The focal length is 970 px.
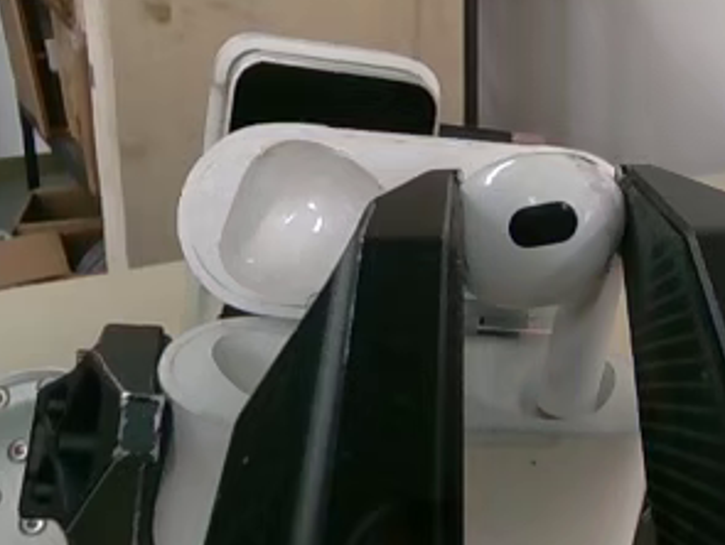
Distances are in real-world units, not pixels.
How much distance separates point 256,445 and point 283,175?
7.7 cm

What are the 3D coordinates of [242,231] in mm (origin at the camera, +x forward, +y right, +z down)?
(144, -17, -6)

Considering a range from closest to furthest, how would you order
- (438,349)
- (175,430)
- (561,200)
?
1. (438,349)
2. (561,200)
3. (175,430)

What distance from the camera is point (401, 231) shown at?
0.262ft

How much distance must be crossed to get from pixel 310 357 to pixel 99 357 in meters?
0.13

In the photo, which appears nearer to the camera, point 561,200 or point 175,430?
point 561,200

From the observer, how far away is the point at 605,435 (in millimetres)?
106

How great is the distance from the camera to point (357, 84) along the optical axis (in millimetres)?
203

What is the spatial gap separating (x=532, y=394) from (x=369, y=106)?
0.361 ft

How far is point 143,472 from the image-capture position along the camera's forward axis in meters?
0.17

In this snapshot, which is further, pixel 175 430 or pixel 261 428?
pixel 175 430

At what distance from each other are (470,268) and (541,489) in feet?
0.09

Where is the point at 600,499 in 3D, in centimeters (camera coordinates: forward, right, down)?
(11.0, 2.7, 2.6)

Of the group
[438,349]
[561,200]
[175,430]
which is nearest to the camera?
[438,349]

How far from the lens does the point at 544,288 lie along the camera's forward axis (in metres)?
0.10

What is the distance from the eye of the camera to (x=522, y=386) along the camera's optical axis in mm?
109

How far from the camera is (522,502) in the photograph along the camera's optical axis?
10.8 centimetres

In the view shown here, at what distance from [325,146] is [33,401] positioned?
14.3 cm

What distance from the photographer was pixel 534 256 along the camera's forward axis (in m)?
0.10

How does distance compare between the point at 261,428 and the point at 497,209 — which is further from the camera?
the point at 497,209

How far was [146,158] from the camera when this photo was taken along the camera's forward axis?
1074mm

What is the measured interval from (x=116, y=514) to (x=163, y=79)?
927 mm

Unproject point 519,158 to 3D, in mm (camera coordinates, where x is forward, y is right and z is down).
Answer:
(96, 16, -11)
